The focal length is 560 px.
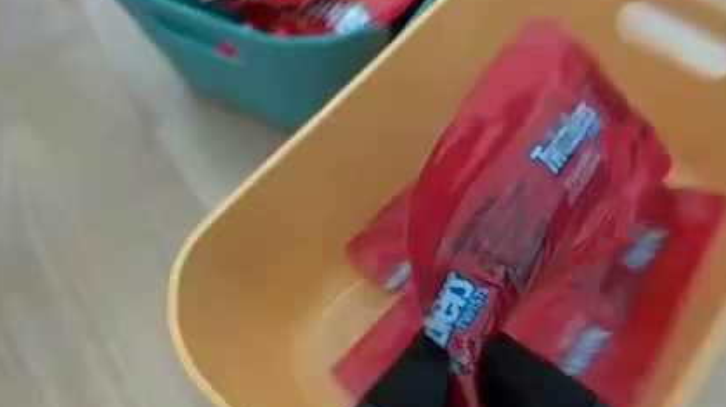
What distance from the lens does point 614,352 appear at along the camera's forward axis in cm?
19.0

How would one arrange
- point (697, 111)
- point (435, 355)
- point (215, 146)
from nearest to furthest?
point (435, 355) → point (697, 111) → point (215, 146)

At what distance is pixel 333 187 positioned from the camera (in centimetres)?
21.0

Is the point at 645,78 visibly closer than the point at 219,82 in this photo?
Yes

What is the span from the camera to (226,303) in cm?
18.1

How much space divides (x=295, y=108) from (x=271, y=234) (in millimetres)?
77

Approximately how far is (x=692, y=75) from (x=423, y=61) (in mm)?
104

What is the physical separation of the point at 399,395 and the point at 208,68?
0.217 metres

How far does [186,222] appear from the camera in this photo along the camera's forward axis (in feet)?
0.860

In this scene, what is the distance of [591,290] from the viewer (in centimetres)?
20.4

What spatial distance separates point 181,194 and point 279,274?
87mm

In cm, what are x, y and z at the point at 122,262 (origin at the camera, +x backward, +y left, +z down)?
(-25.5, 10.5, 2.6)

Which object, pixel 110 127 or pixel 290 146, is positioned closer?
pixel 290 146

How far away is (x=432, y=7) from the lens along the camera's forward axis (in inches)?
7.92

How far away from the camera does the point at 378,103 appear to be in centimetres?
20.3

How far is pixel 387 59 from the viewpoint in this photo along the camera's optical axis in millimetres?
193

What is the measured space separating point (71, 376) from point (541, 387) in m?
0.216

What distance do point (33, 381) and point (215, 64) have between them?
0.490 ft

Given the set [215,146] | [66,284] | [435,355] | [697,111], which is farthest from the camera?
[215,146]

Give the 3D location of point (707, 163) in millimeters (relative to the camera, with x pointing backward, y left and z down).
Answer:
(-225, -143, -17)

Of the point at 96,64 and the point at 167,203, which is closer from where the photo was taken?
the point at 167,203

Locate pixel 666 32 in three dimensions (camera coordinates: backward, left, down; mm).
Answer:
(-210, -115, -65)

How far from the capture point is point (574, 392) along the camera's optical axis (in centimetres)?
7.3
